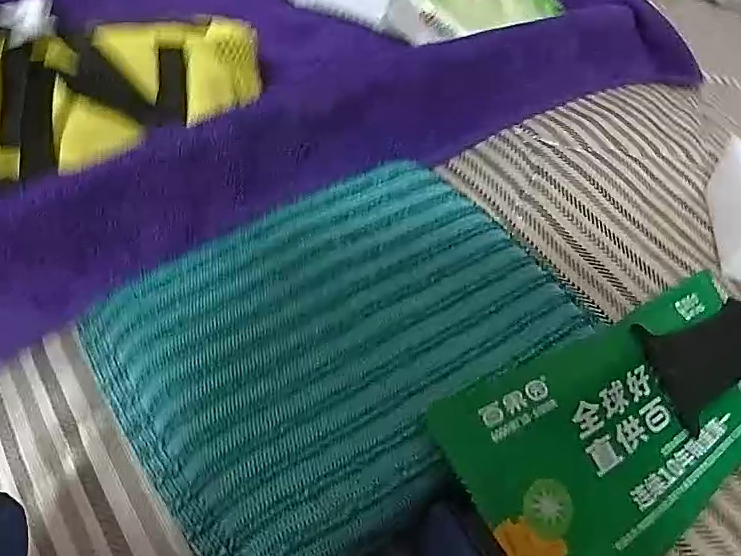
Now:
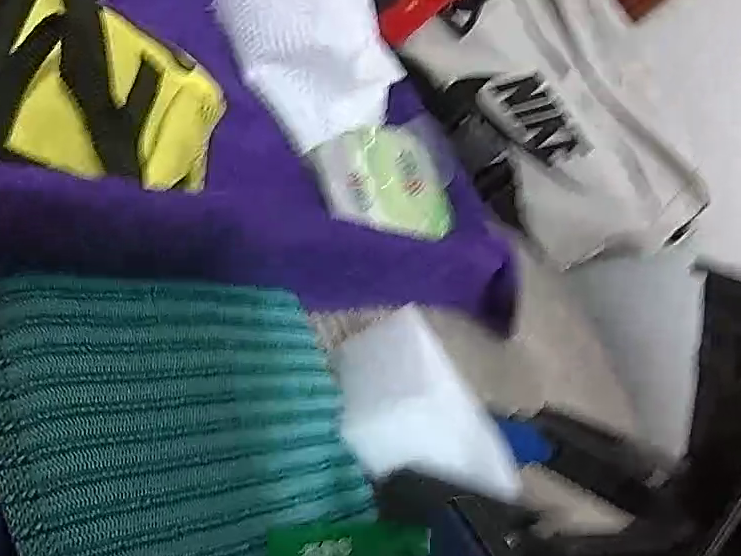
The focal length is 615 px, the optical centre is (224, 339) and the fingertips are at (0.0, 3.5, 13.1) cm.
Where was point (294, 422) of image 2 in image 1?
[438, 281]
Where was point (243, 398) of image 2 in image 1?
[368, 285]
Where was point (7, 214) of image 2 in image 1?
[64, 212]
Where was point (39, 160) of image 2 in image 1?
[88, 164]
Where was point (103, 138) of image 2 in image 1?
[148, 120]
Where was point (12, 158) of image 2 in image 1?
[66, 174]
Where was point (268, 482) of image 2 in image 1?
[421, 354]
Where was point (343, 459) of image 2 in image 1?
[515, 292]
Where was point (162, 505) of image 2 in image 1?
[299, 425]
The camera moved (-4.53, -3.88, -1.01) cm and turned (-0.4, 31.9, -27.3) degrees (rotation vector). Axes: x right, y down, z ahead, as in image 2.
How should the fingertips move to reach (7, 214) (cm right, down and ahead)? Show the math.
Match in image 1: (64, 212)
Lens distortion: large, but it mostly cancels out here
With the camera's turn undone = (64, 212) rotated by (0.4, -31.9, 27.3) degrees = (-280, -16)
Parallax in x = -280 - 7 = -287 px
Pixels from centre = -280 - 224 = -504 px
Depth = (focal length × move right - pixels from centre × move ahead) / parallax = (615 × (-4.53) - (-504) × (-1.01)) / (-287) = (-2785.95 - 509.04) / (-287) = -3294.99 / (-287) = 11.5 cm
Right of the camera ≈ -4.3 cm
Down from the camera ≈ -2.5 cm
Offset = (right, down, depth) - fingertips = (-4.3, -2.5, 11.5) - (0.0, 3.5, 13.1) = (-4.3, -6.0, -1.6) cm
Between the fingers? no
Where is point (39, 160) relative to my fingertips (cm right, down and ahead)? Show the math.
Match in image 1: (88, 164)
Lens distortion: large, but it mostly cancels out here
With the camera's turn undone = (88, 164) rotated by (0.4, -31.9, 27.3) degrees = (-211, -45)
Parallax in x = -211 - 39 = -250 px
Pixels from centre = -211 - 224 = -435 px
Depth = (focal length × move right - pixels from centre × move ahead) / parallax = (615 × (-4.53) - (-435) × (-1.01)) / (-250) = (-2785.95 - 439.35) / (-250) = -3225.3 / (-250) = 12.9 cm
Right of the camera ≈ -4.1 cm
Down from the camera ≈ -4.0 cm
Offset = (right, down, depth) - fingertips = (-4.1, -4.0, 12.9) - (0.0, 3.5, 13.1) = (-4.1, -7.5, -0.2) cm
Between the fingers? no
